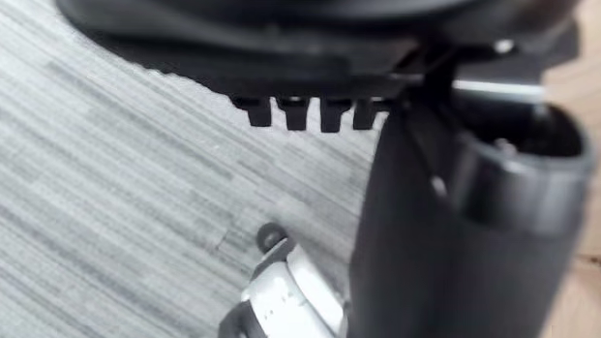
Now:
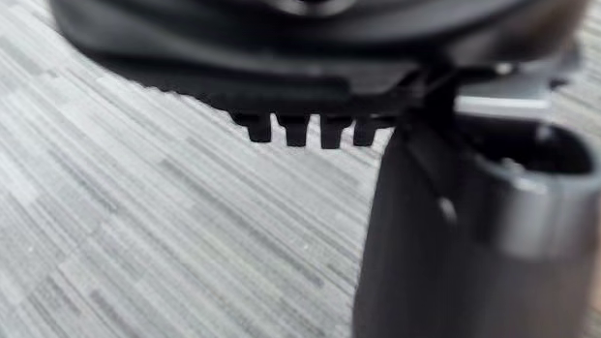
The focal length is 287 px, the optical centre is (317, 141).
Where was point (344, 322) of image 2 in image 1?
[250, 205]
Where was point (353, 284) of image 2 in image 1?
[261, 174]
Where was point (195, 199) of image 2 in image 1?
[92, 103]
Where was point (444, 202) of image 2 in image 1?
on the gripper
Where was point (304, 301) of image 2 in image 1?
[213, 191]
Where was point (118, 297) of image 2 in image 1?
[14, 199]
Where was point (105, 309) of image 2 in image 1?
[1, 211]
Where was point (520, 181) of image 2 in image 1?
moved
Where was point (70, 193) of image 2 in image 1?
out of view
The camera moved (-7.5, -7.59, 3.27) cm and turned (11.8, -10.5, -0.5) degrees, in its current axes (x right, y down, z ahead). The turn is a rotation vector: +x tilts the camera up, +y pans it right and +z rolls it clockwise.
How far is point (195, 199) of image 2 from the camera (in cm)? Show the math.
Match in image 1: (92, 103)
Lens distortion: small
Without the rotation = (92, 103) rotated by (-11.8, 10.5, 0.5) degrees = (168, 162)
Shift in y = 162 − 199 = -37 px
Pixels from centre = 162 − 141 = 21 px
Depth = (focal length × move down − pixels from centre × move ahead) / shift = (287 × (-7.59) − 21 × 3.27) / (-37) = (-2178.33 − 68.67) / (-37) = -2247 / (-37) = 60.7 cm
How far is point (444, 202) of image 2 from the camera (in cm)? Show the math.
Match in image 1: it moves with the camera, so can't triangulate
Depth by eye ≈ 4.6 cm
